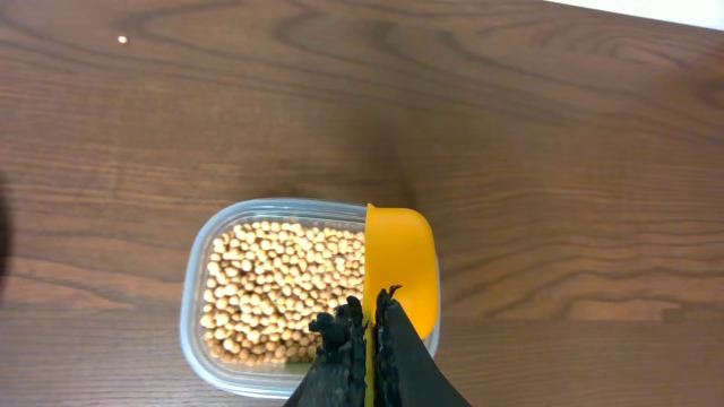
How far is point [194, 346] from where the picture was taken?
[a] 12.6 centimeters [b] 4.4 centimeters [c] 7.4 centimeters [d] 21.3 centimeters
[d] 21.3 centimeters
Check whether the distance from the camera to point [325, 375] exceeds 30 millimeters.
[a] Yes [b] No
[a] Yes
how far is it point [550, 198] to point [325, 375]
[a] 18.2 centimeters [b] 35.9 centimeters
[b] 35.9 centimeters
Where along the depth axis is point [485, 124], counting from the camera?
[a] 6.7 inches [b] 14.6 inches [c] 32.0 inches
[b] 14.6 inches
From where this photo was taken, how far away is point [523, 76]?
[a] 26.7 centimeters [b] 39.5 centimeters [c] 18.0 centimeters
[b] 39.5 centimeters
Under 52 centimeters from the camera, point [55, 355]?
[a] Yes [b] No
[a] Yes
